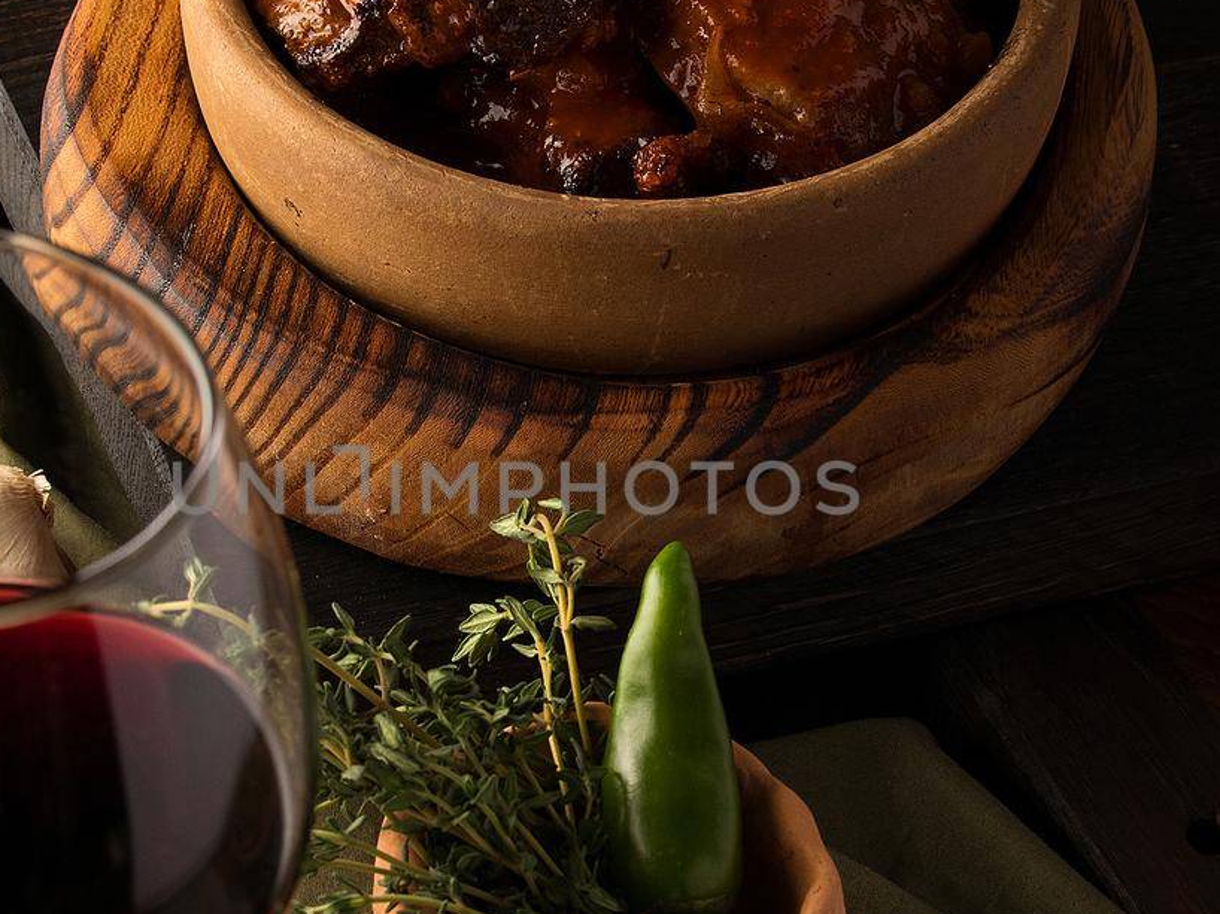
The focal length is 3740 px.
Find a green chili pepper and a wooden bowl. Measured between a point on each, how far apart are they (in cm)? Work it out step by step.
Green chili pepper: at (673, 770), depth ≈ 60.7 cm
Wooden bowl: at (624, 242), depth ≈ 69.4 cm
Difference across the image ≈ 9.1 cm
Depth difference = 69.4 - 60.7 = 8.7 cm
Total distance = √(difference across the image² + depth difference²) = √(9.1² + 8.7²) = 12.6 cm
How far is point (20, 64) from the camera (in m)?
0.838
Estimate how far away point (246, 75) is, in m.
0.720
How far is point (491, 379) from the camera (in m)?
0.726
